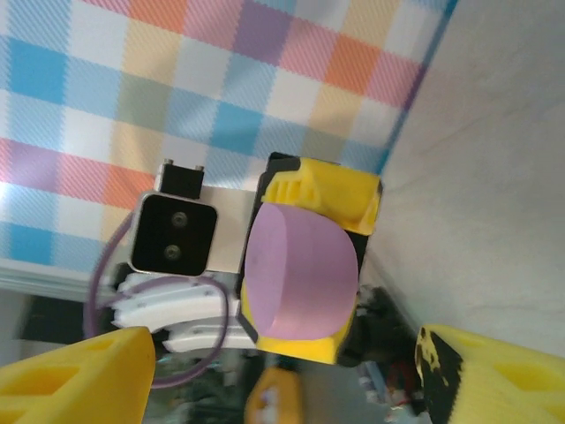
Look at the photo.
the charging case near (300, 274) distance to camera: 4 inches.
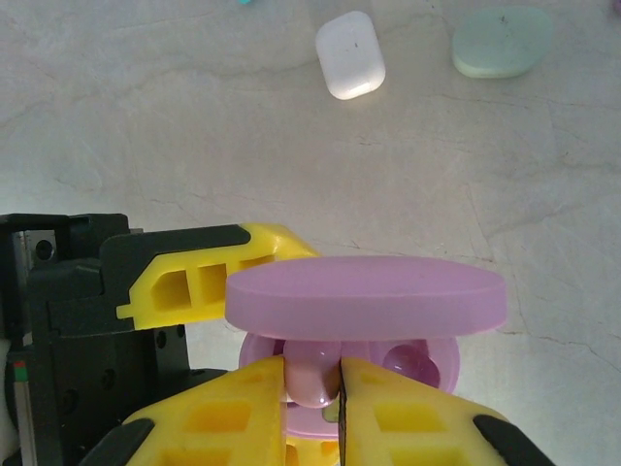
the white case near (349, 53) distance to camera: 11 inches.
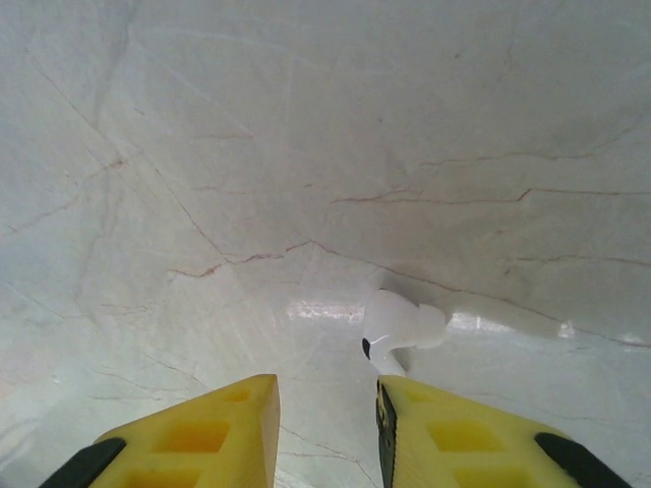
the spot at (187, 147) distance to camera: 5 inches.
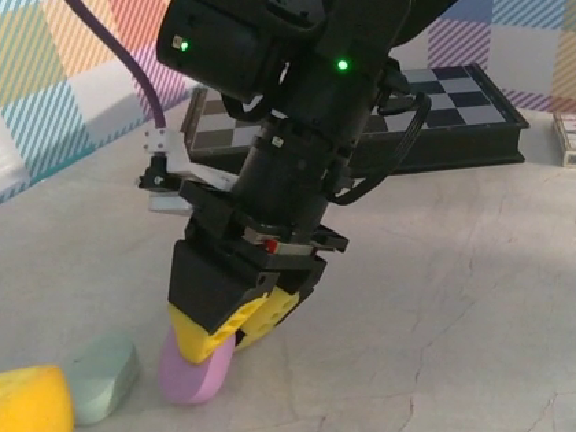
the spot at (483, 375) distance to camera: 13 inches.
